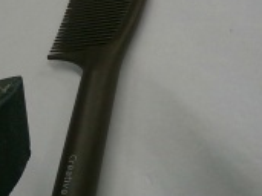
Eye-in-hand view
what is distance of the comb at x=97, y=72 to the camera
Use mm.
171
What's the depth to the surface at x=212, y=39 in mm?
177
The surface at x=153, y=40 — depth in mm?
185
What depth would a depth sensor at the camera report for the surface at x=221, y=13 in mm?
183
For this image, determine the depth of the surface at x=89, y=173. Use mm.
143
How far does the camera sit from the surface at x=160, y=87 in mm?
170
